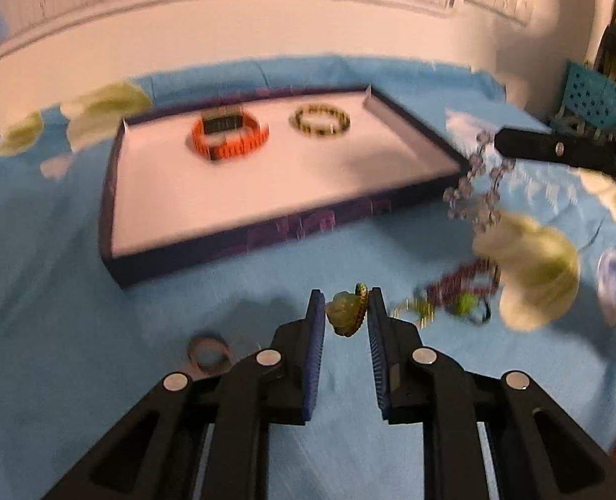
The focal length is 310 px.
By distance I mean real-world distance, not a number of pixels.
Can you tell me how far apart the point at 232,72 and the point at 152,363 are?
0.337 metres

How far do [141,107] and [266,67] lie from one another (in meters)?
0.168

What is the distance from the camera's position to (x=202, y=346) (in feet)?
0.506

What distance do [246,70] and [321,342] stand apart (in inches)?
14.03

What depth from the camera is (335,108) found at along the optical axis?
1.074ft

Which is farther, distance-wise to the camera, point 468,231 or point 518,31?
point 518,31

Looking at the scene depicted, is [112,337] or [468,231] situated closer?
[112,337]

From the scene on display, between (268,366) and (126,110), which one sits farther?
(126,110)

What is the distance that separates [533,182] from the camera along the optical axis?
0.285 m

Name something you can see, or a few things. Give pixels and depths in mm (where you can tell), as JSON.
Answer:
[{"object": "blue flowered cloth", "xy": [41, 288]}, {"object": "tray", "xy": [286, 218], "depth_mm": 185}, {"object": "small green pendant", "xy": [347, 316], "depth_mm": 124}, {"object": "dark red bead string", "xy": [466, 282]}, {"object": "mottled bangle", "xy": [320, 120]}, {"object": "orange watch", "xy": [227, 137]}]

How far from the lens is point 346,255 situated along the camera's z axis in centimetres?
20.2

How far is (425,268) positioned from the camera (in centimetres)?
19.9

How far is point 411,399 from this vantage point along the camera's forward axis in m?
0.069

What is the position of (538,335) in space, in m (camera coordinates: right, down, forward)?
(0.155, 0.064, 0.162)

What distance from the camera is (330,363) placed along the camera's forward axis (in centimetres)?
15.4

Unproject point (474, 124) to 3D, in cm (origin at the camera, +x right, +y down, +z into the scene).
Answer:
(23.7, -17.9, 36.7)

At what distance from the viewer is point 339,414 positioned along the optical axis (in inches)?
5.36

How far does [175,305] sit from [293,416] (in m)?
0.122
